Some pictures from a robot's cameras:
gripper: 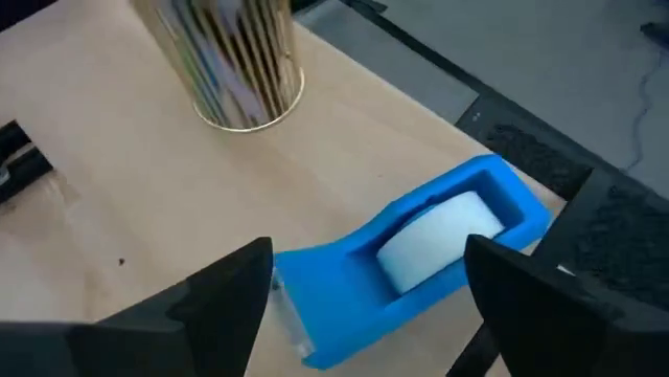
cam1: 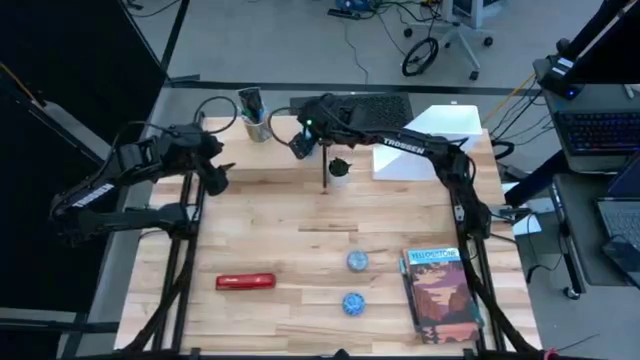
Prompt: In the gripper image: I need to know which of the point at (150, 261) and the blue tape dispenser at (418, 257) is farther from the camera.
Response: the point at (150, 261)

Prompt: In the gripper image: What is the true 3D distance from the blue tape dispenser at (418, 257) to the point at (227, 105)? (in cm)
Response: approximately 15.0 centimetres

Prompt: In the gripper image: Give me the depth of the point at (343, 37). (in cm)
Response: approximately 163.3 centimetres

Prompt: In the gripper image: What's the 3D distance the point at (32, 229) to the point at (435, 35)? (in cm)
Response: approximately 168.1 centimetres

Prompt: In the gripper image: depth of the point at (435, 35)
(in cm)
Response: approximately 161.3 centimetres

